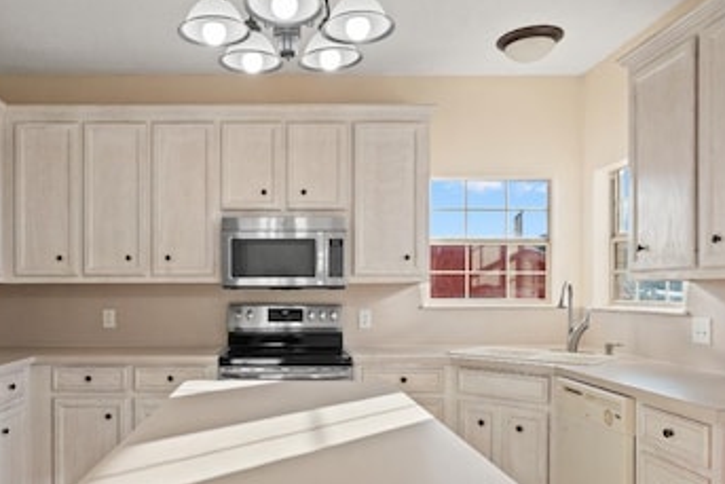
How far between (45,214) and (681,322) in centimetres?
352

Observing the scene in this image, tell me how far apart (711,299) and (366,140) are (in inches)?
79.6

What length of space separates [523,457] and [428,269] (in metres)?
1.25

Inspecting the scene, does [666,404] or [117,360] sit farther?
[117,360]

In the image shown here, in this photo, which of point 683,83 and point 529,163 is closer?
point 683,83

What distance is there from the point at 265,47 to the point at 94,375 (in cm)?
244

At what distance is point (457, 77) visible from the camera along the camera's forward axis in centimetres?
464

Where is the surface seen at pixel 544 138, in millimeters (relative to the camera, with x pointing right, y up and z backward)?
(1147, 649, -4675)

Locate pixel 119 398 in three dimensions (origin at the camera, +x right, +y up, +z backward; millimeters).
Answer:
(-1392, -893, -3708)

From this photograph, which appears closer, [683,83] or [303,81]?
[683,83]

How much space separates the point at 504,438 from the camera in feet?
12.0

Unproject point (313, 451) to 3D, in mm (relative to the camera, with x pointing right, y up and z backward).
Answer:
(-112, -475, -1508)

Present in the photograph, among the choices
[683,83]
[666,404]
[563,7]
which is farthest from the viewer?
[563,7]

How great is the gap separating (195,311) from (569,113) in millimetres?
2738

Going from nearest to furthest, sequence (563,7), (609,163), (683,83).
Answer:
(683,83)
(563,7)
(609,163)

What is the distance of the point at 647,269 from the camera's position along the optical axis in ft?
10.5

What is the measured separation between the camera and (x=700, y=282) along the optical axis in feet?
10.9

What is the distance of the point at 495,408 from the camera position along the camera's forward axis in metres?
3.70

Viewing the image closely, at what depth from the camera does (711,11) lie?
2801 millimetres

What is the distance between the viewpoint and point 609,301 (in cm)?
437

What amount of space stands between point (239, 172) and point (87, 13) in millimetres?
1199

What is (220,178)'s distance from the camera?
4117 mm

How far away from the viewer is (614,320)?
417cm
